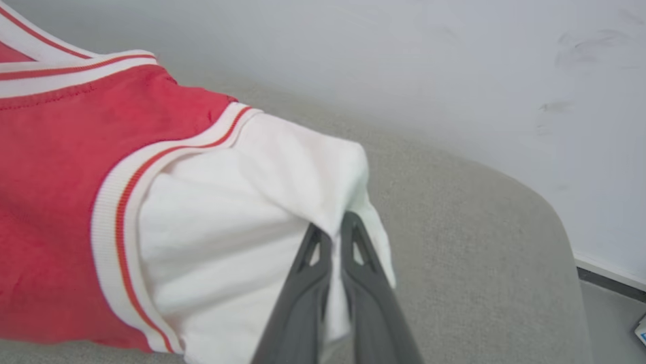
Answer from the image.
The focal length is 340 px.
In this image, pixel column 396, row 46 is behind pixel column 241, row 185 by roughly 40.9 cm.
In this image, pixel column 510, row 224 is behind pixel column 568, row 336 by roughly 7.2 cm.
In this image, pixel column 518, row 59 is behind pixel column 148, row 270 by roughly 35.7 cm.
